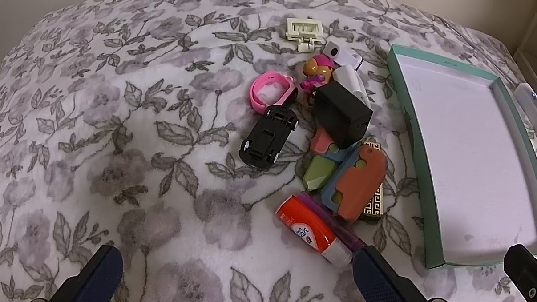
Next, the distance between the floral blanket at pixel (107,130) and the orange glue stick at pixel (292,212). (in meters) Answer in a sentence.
The floral blanket at pixel (107,130) and the orange glue stick at pixel (292,212) are 0.239 m apart.
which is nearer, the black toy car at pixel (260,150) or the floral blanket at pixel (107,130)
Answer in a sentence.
Of the floral blanket at pixel (107,130) and the black toy car at pixel (260,150), the one nearer the lens is the black toy car.
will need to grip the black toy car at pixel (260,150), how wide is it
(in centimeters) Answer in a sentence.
For the black toy car at pixel (260,150), the width is 3.4 cm.
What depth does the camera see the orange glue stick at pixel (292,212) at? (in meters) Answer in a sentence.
The orange glue stick at pixel (292,212) lies at roughly 0.217 m from the camera.
